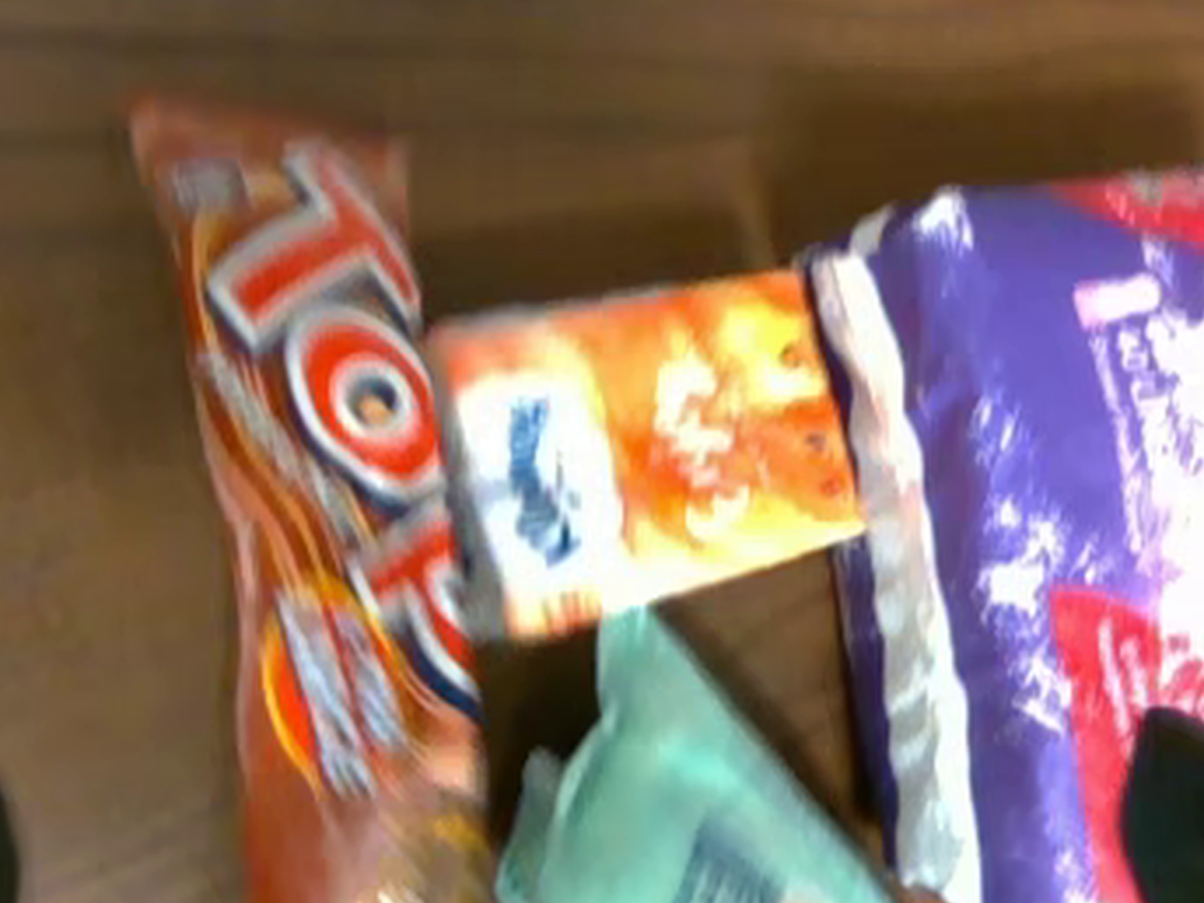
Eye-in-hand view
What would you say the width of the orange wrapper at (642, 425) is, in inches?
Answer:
2.0
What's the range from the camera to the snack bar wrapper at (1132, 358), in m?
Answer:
0.193
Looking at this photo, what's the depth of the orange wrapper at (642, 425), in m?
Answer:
0.190
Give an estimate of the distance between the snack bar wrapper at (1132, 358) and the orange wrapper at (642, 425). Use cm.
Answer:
8.5
